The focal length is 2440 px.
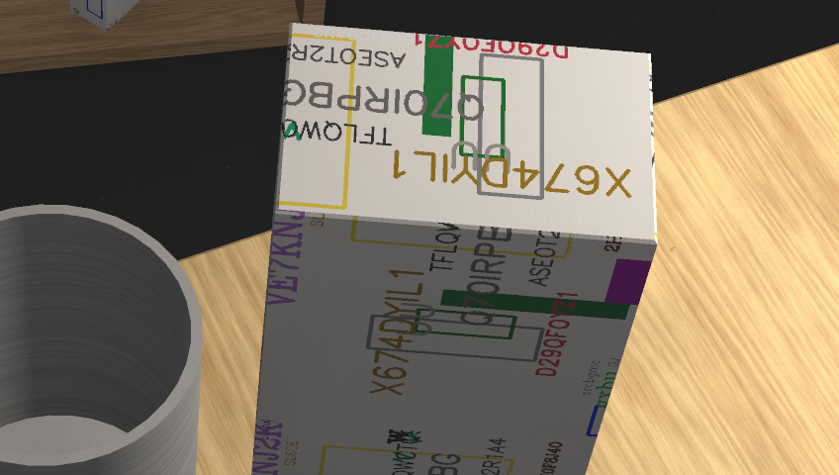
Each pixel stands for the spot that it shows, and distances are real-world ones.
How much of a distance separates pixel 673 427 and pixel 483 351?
0.439 feet

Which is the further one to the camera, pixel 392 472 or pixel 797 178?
pixel 797 178

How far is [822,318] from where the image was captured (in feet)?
2.61

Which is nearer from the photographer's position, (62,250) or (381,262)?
(381,262)

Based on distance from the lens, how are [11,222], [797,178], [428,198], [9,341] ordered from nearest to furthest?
[428,198]
[11,222]
[9,341]
[797,178]

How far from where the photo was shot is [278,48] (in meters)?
2.00

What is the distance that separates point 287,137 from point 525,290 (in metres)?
0.07

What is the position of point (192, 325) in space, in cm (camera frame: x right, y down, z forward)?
(-5.9, 2.3, 64.0)

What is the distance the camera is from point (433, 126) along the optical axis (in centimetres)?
62.2

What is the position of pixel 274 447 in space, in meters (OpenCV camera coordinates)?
(-0.041, 0.060, 0.696)

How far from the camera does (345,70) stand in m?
0.63

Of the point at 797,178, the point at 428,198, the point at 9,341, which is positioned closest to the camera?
the point at 428,198

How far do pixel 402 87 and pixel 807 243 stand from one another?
23.1 cm

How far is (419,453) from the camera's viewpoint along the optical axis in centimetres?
69.6

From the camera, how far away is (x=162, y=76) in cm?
197.5

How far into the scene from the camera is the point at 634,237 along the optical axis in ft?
2.00

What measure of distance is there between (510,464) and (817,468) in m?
0.12

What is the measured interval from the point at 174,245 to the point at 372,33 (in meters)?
1.26

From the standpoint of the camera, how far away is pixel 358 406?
67.6 cm

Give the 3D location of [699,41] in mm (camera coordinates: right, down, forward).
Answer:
(236, -165, 2054)

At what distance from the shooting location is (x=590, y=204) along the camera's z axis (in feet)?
2.01

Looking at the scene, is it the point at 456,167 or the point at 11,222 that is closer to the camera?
the point at 456,167

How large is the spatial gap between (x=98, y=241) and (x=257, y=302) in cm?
12.0
